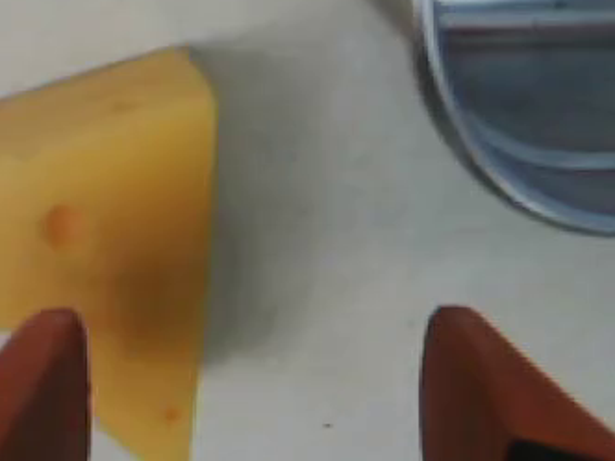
<question>How much distance separates the camera from the yellow cheese near x=73, y=224?</question>
<answer>The yellow cheese near x=73, y=224 sits about 0.131 meters away.</answer>
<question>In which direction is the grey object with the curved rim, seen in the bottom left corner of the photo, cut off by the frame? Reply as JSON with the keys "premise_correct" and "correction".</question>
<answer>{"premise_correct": false, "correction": "The grey object with the curved rim is in the top right corner, not the bottom left."}</answer>
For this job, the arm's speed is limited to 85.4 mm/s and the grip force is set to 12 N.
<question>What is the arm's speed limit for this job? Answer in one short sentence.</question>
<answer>The arm's speed limit is 85.4 mm/s.</answer>
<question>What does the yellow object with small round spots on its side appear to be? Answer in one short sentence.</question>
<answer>It appears to be a piece of cheese, probably a toy one.</answer>
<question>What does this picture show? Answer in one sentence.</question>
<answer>A yellow cheese-like block with round spots and part of a grey object with a curved rim lie on a pale surface, with two reddish gripper fingertips at the bottom edge.</answer>
<question>Give me the side offset to the yellow cheese near x=73, y=224, measured from the fingertips.</question>
<answer>0.027 meters left or so.</answer>
